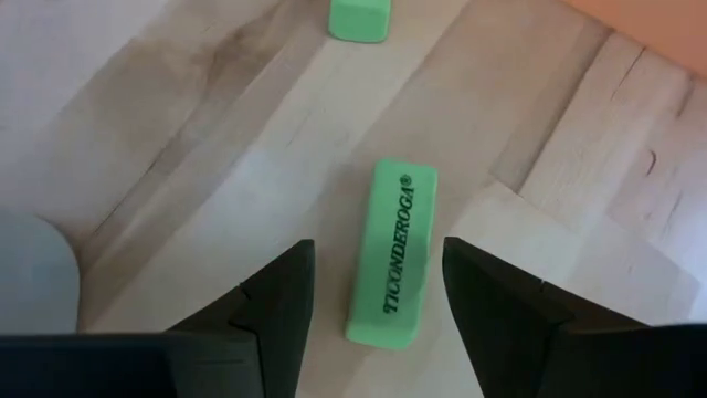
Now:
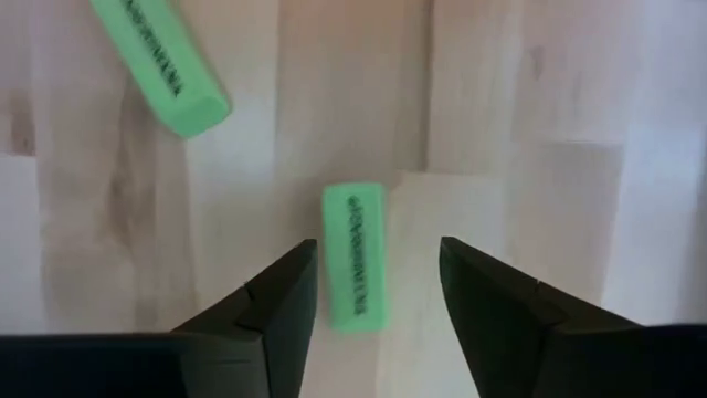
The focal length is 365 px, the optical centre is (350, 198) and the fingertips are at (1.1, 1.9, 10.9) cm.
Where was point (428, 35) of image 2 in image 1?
[570, 93]
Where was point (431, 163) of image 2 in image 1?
[525, 189]
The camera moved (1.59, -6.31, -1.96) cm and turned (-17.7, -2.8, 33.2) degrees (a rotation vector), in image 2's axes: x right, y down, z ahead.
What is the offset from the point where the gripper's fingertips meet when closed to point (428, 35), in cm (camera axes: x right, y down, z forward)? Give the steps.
Same point in image 1: (570, 93)
Lens distortion: small
With the camera's turn undone = (570, 93) rotated by (17.7, 2.8, -33.2) degrees = (491, -192)
Shift in y = -192 - 35 = -227 px
Pixels from centre = -192 - 198 = -390 px
Depth = (focal length × move down - pixels from centre × move ahead) / shift = (365 × (-6.31) - (-390) × (-1.96)) / (-227) = (-2303.15 - 764.4) / (-227) = -3067.55 / (-227) = 13.5 cm
Right of the camera = (x - centre x) × depth / focal length = (428 - 350) × 13.5 / 365 = 2.9 cm
Down from the camera = (y - centre y) × depth / focal length = (35 - 198) × 13.5 / 365 = -6.0 cm
From the fingertips = (right, down, depth) - fingertips = (2.9, -6.0, 13.5) - (1.1, 1.9, 10.9) = (1.8, -7.9, 2.6) cm
Between the fingers? no
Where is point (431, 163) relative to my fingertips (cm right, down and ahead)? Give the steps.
Same point in image 1: (525, 189)
Lens distortion: small
With the camera's turn undone = (525, 189) rotated by (17.7, 2.8, -33.2) degrees = (493, -40)
Shift in y = -40 - 163 = -203 px
Pixels from centre = -40 - 198 = -238 px
Depth = (focal length × move down - pixels from centre × move ahead) / shift = (365 × (-6.31) - (-238) × (-1.96)) / (-203) = (-2303.15 - 466.48) / (-203) = -2769.63 / (-203) = 13.6 cm
Right of the camera = (x - centre x) × depth / focal length = (431 - 350) × 13.6 / 365 = 3.0 cm
Down from the camera = (y - centre y) × depth / focal length = (163 - 198) × 13.6 / 365 = -1.3 cm
From the fingertips = (right, down, depth) - fingertips = (3.0, -1.3, 13.6) - (1.1, 1.9, 10.9) = (1.9, -3.2, 2.7) cm
Between the fingers? no
